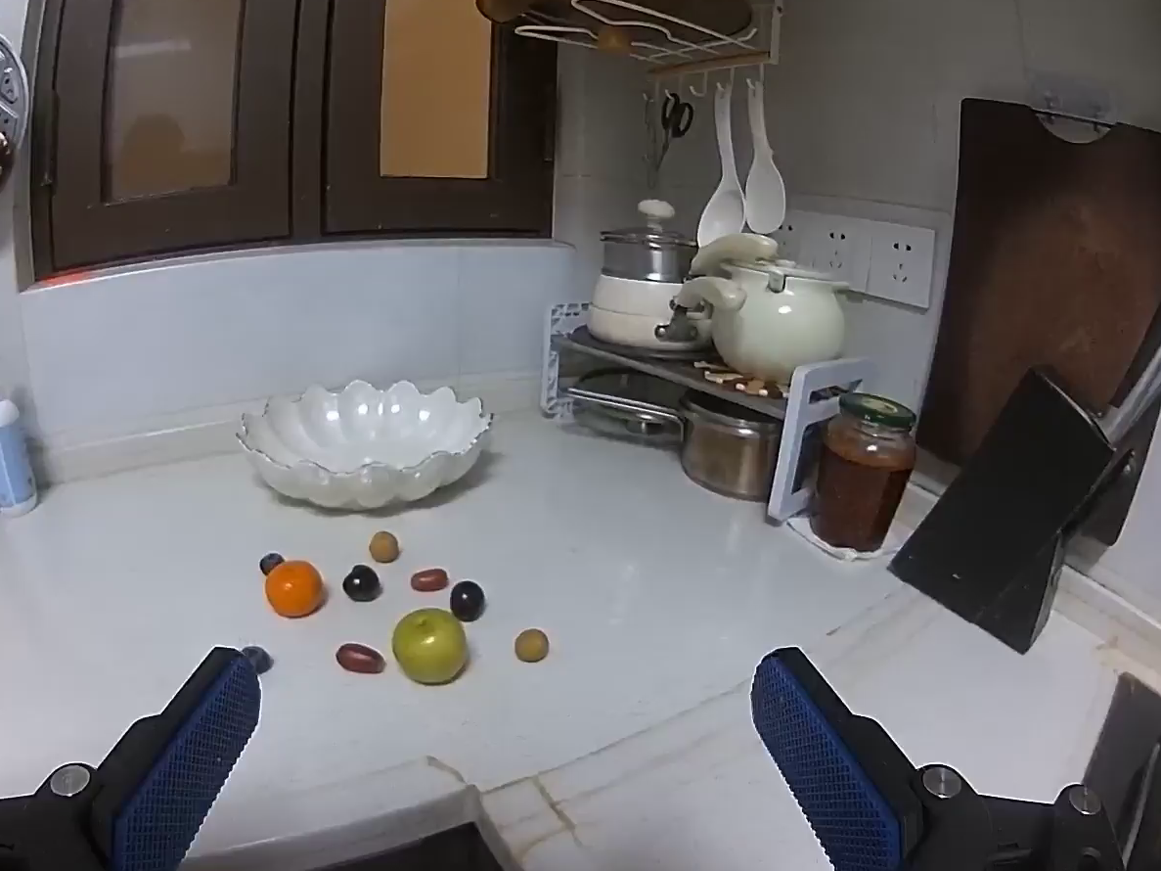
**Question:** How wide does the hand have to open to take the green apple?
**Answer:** 48 mm

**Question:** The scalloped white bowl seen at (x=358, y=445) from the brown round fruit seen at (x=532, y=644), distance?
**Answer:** 421 mm

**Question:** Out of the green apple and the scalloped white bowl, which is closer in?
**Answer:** the green apple

